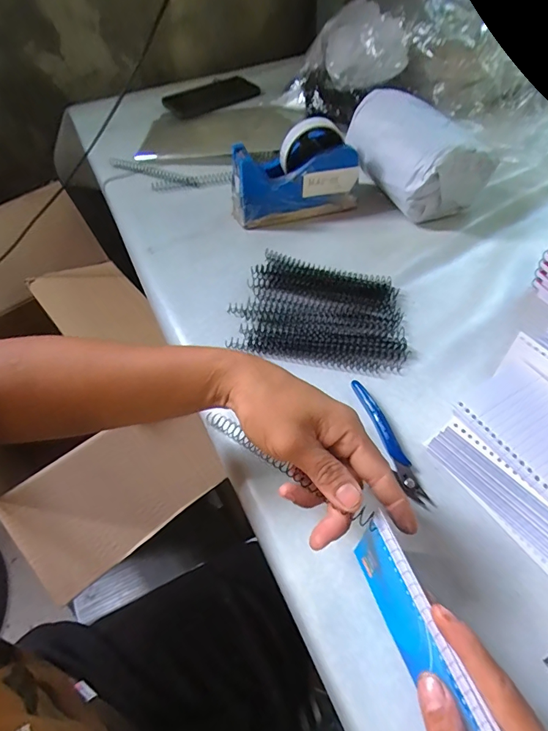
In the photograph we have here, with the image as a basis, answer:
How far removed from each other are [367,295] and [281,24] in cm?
88.8

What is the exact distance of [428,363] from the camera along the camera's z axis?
423 mm

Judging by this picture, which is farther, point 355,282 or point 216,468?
point 216,468

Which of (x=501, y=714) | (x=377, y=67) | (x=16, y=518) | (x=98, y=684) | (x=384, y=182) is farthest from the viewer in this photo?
(x=377, y=67)

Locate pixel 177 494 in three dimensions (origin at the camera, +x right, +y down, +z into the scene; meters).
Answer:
(-0.119, 0.158, 0.523)

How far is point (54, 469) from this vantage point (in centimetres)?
50.0

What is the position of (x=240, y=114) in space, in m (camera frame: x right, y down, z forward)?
(-0.058, -0.427, 0.728)

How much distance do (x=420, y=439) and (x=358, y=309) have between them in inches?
6.25

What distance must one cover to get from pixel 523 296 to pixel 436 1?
0.41m

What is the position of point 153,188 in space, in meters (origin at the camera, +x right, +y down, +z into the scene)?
(-0.173, -0.253, 0.613)

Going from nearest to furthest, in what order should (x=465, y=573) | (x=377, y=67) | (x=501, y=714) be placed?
(x=501, y=714)
(x=465, y=573)
(x=377, y=67)

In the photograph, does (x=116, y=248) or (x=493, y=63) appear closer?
(x=493, y=63)

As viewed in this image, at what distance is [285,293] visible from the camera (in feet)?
1.58

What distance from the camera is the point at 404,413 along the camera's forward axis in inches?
15.40

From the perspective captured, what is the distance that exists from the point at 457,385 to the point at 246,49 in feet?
3.25

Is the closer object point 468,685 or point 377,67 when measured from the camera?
point 468,685

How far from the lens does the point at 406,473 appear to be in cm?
35.2

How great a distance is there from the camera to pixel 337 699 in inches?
10.82

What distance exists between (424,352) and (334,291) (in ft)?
0.39

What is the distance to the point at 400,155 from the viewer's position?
20.55 inches

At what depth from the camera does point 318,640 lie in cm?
29.1

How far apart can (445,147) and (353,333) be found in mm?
254

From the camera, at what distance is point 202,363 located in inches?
11.37
